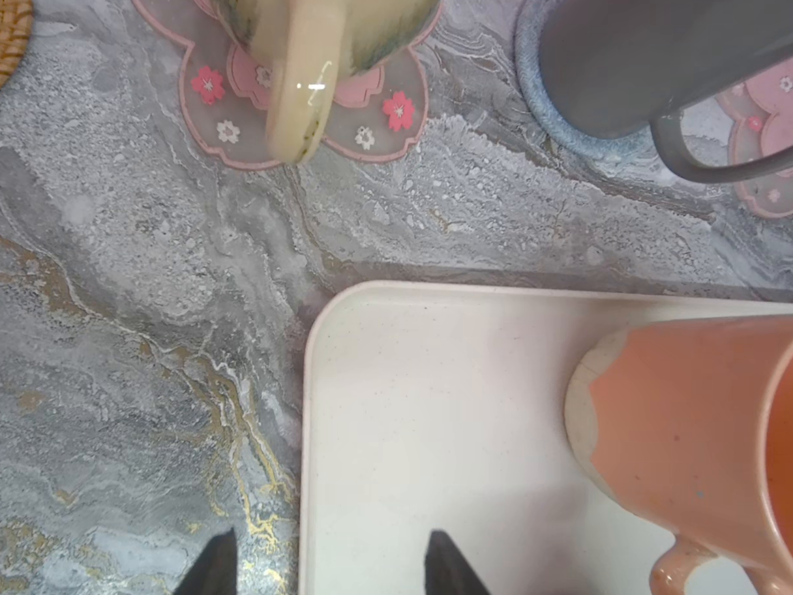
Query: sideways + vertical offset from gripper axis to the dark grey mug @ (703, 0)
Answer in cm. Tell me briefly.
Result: You'd move 14.2 cm right and 10.9 cm up.
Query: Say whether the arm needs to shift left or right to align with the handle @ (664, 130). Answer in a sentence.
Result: With the gripper as reference, the handle @ (664, 130) sits to the right.
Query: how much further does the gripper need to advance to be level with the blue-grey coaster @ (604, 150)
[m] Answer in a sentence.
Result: The forward offset of the blue-grey coaster @ (604, 150) from the gripper's fingertips along the tool axis is 0.192 m.
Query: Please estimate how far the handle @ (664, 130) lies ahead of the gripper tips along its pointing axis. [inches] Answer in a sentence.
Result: In the pointing direction, the distance still to close between the jaws and the handle @ (664, 130) is 6.3 in.
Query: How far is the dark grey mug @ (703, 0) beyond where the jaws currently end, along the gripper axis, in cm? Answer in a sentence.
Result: Depth-wise, along the approach, the dark grey mug @ (703, 0) lies in front of the fingers by 13.1 cm.
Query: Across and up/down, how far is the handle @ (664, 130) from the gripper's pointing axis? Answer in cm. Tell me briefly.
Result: You'd move 16.4 cm right and 6.3 cm up.
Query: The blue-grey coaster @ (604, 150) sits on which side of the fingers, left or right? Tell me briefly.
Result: The blue-grey coaster @ (604, 150) lies to the gripper's right.
